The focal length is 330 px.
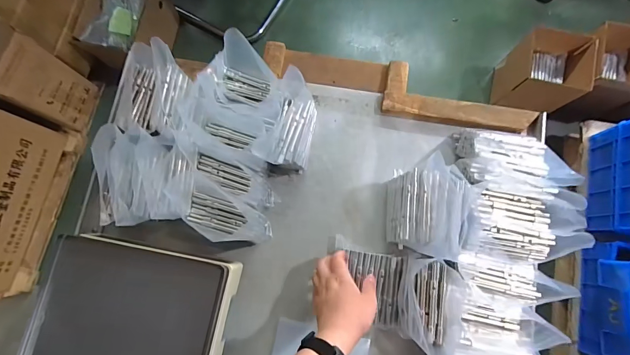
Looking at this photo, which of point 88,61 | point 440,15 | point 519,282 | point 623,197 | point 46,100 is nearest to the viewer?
point 519,282

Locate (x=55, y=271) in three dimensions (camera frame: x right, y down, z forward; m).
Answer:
(-0.380, 0.139, 0.497)

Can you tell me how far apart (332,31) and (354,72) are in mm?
829

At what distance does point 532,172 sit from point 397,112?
9.76 inches

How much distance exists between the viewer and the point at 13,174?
1.03 m

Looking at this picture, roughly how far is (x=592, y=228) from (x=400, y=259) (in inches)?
35.36

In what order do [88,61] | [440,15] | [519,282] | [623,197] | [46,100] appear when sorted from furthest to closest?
[440,15] > [88,61] > [46,100] > [623,197] > [519,282]

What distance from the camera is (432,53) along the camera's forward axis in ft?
4.38

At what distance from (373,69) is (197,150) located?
1.245ft

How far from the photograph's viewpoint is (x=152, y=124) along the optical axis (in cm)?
59.3

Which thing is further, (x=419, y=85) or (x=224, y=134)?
(x=419, y=85)

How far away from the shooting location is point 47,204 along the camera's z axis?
1181 mm

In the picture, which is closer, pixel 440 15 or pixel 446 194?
pixel 446 194

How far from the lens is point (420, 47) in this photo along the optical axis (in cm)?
134.5

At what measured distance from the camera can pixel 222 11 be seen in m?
1.48

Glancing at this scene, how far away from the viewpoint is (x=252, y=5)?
1.38 metres

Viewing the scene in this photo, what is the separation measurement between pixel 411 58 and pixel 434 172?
0.96 metres

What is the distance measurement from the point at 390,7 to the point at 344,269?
1.24 metres

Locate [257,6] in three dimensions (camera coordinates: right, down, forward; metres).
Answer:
(-0.228, -0.693, 1.371)

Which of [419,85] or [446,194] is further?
[419,85]

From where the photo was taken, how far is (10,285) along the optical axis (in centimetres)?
112.2

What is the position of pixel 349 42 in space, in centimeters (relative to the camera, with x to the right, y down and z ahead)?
(14.6, -56.1, 139.0)

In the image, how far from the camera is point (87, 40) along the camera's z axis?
3.847 feet
